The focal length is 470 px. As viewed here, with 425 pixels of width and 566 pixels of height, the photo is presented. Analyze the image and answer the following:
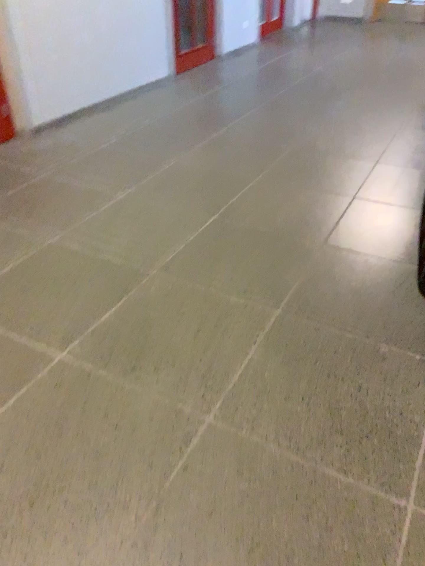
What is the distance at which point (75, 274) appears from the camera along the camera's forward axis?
2.43 meters

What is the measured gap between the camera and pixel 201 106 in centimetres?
494

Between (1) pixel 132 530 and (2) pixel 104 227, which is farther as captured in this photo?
(2) pixel 104 227

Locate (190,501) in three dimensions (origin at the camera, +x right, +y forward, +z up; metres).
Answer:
(-0.06, 1.43, -0.68)

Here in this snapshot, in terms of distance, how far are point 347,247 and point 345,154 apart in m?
1.44

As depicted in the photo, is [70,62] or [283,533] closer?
[283,533]

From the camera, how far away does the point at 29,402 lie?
175 cm

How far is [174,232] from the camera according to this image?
2770 mm

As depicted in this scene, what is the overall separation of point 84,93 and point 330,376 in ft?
12.7

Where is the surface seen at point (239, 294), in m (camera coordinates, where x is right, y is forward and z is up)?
(0.13, 2.29, -0.08)

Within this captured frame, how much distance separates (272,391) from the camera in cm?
179

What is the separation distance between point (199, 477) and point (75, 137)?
3.43 meters

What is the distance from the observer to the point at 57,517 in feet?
4.59

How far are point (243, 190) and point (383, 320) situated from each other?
1.48 meters

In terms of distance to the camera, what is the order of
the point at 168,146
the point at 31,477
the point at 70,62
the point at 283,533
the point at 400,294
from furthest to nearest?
the point at 70,62
the point at 168,146
the point at 400,294
the point at 31,477
the point at 283,533

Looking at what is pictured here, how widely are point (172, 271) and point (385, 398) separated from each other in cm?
119

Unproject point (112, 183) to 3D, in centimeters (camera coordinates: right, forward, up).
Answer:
(-70, 333, 66)

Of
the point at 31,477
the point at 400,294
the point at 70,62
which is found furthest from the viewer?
the point at 70,62

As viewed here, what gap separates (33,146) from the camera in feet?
12.9

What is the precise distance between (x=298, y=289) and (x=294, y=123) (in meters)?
2.64

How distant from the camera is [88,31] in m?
4.45

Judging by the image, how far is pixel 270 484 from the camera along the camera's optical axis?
1.48m
